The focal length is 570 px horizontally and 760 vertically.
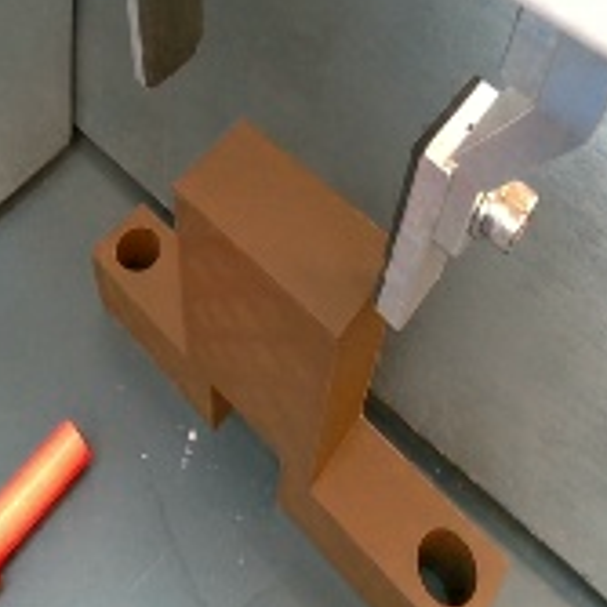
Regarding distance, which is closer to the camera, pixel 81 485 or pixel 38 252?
pixel 81 485

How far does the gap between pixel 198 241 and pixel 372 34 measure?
0.388 ft

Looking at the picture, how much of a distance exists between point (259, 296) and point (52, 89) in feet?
0.650

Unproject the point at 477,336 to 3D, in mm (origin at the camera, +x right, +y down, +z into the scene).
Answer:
(66, 9, 227)

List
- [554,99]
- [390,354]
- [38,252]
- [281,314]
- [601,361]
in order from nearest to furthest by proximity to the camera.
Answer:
[554,99] → [281,314] → [601,361] → [390,354] → [38,252]

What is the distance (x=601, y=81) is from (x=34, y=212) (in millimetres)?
264

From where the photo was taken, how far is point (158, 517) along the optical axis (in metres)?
0.217

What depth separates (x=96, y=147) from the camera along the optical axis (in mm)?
305

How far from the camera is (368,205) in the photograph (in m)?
0.241

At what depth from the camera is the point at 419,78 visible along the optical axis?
0.765ft

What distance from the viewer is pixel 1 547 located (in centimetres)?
19.2

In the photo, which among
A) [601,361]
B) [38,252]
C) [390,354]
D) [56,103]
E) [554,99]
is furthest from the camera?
[56,103]

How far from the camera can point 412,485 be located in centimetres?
20.2

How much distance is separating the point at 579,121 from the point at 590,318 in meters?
0.135

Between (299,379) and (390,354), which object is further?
(390,354)

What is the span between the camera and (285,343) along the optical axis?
0.160 meters

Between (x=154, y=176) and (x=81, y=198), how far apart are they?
1.65 inches

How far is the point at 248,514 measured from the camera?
0.222 m

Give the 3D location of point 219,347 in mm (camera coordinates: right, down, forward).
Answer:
(-28, 11, 191)

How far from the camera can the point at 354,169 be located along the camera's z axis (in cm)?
24.4

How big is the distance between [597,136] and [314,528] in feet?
0.480

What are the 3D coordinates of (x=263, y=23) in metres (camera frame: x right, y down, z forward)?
(-0.018, -0.097, 0.257)

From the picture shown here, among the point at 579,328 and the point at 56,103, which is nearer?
the point at 579,328
